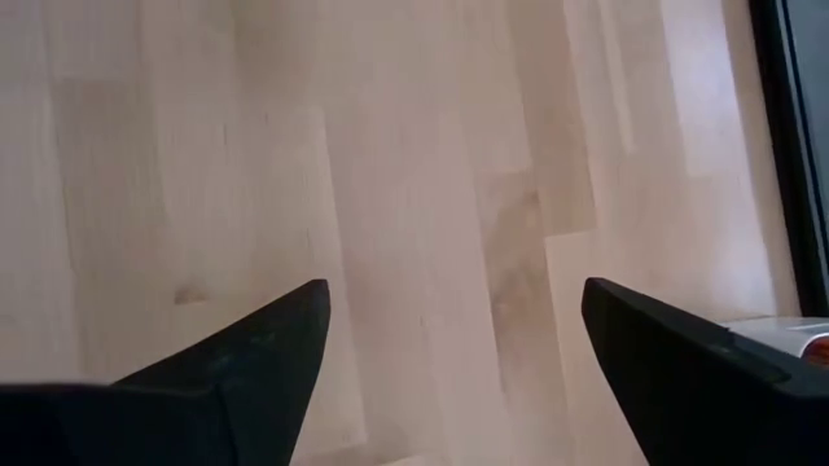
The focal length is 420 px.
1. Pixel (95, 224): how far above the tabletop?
Approximately 0.0in
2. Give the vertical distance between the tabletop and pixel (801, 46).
Approximately 0.6in
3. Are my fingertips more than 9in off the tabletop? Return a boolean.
False
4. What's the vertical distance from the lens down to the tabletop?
Approximately 10.2in
